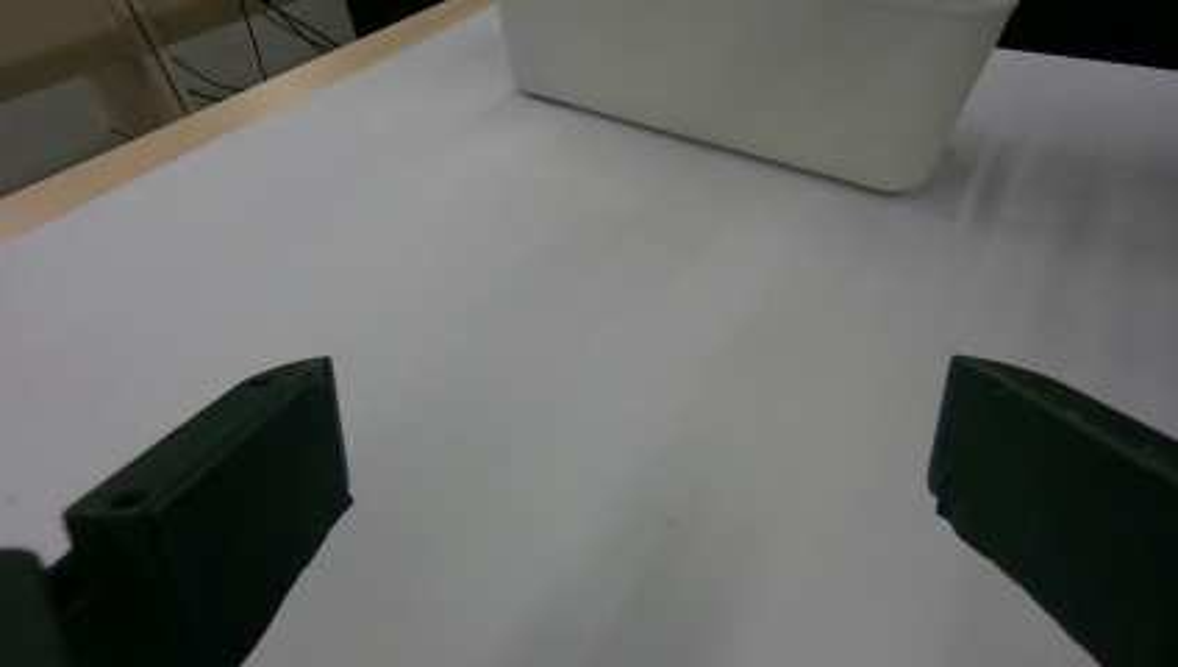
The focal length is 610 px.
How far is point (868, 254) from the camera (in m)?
0.286
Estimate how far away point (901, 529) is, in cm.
19.1
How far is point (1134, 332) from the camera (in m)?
0.248
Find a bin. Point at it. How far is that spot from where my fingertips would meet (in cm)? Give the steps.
Where the fingertips would meet: pixel (640, 373), depth ~ 11.4 cm
Bin: pixel (751, 76), depth ~ 30.8 cm
Ahead = object depth - fingertip depth = 30.8 - 11.4 = 19.4 cm
Right of the fingertips ~ 7.4 cm
Down from the fingertips ~ -14.0 cm
Distance = sqrt(ahead**2 + right**2 + down**2) = sqrt(19.4**2 + 7.4**2 + (-14.0)**2) = 25.0 cm
